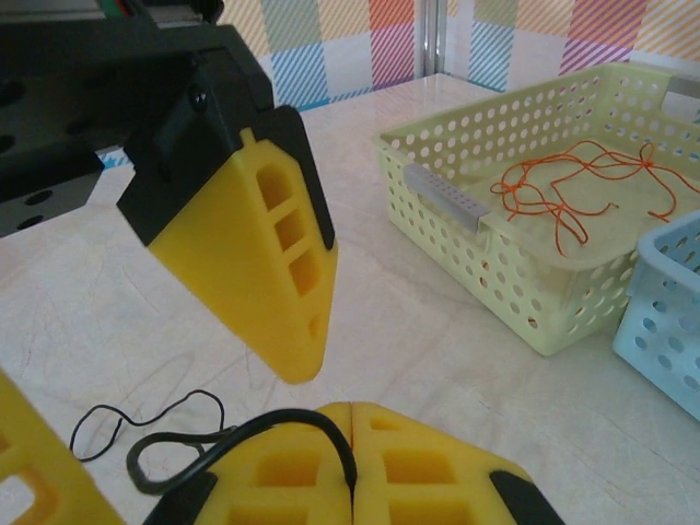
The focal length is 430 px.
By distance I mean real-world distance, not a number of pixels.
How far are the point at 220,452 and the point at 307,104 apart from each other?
2.303ft

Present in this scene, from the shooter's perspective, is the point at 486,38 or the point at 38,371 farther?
the point at 486,38

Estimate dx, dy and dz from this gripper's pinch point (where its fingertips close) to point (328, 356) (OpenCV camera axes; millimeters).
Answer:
(-12, 26, 193)

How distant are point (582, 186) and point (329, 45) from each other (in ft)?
1.490

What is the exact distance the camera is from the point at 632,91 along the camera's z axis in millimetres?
418

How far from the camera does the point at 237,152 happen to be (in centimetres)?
9.4

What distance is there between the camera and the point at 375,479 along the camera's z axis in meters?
0.062

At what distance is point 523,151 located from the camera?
43.6 centimetres

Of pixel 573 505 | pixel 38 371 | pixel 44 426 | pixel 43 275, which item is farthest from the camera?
pixel 43 275

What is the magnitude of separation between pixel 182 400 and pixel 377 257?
0.183 m

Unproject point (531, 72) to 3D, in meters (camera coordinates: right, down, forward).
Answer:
(0.263, -0.270, 0.602)

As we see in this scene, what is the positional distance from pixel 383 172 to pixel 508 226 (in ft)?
0.496

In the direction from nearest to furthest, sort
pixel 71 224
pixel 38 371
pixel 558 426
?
pixel 558 426 → pixel 38 371 → pixel 71 224

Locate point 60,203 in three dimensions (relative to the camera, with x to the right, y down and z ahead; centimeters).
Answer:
(-7.6, -1.6, 11.3)

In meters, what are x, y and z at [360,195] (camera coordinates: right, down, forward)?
(0.016, -0.070, 0.438)

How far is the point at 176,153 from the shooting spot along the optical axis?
10.4 cm

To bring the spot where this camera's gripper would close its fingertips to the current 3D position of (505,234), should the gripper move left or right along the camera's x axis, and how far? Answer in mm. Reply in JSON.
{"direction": "right", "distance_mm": 86}

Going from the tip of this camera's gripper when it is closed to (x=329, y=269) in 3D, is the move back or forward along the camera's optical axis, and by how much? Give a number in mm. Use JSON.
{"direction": "forward", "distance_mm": 26}

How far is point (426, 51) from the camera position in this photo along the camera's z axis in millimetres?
745

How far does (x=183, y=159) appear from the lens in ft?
0.338

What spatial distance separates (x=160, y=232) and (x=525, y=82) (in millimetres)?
636

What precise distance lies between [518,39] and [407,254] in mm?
436

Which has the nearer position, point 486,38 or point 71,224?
point 71,224

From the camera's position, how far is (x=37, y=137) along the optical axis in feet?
0.265

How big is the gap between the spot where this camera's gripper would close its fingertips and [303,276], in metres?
0.042

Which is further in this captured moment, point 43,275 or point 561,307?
point 43,275

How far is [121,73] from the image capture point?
0.081m
